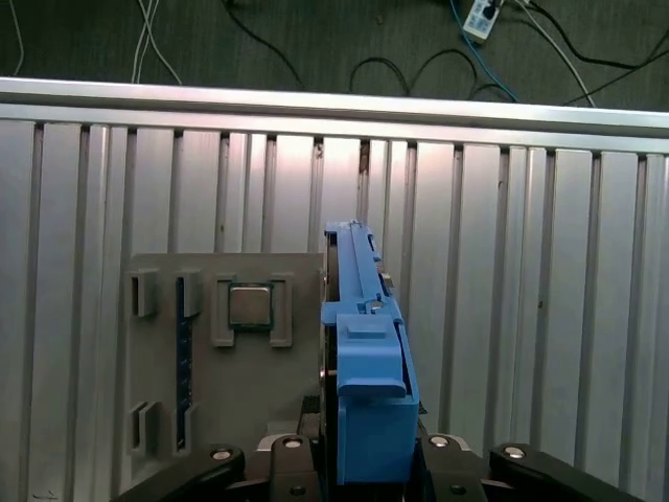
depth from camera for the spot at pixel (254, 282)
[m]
0.336

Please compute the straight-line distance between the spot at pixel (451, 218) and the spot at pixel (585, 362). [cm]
17.2

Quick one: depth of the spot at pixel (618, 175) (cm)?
35.5

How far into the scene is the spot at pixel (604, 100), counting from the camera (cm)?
120.8

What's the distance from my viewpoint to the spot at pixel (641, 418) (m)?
0.355

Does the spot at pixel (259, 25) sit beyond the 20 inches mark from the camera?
yes

